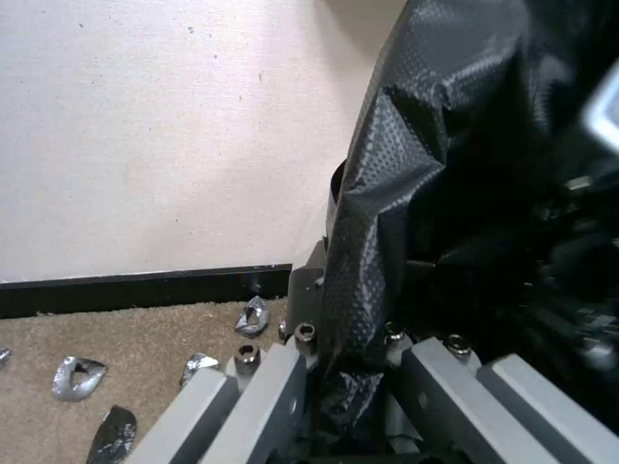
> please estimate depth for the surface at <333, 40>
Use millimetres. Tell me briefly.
Looks like 382 mm.
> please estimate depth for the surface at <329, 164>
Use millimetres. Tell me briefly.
Looks like 468 mm.
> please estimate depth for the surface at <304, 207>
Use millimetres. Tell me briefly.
Looks like 500 mm.
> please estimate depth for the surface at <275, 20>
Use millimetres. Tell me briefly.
Looks like 361 mm.
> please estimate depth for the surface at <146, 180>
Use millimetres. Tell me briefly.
Looks like 437 mm.
